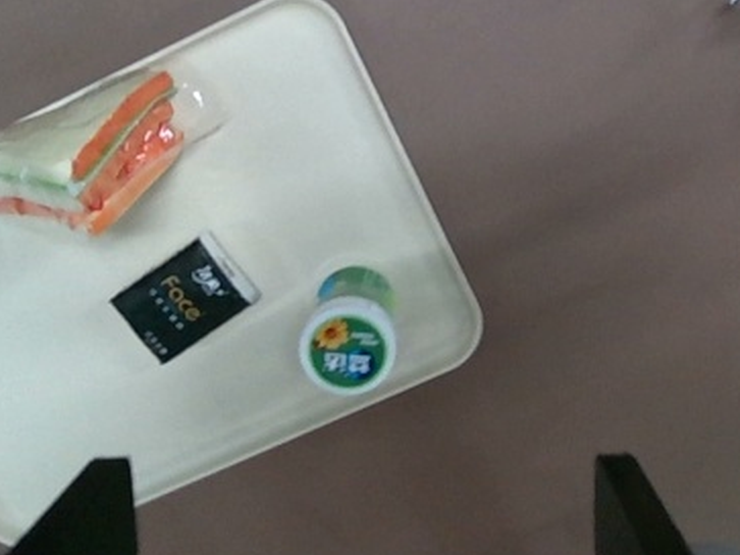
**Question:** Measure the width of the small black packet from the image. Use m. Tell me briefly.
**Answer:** The true width of the small black packet is 0.071m.

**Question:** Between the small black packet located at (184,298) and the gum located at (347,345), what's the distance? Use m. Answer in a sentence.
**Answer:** In the real scene, the small black packet and the gum are separated by 0.118m, point to point.

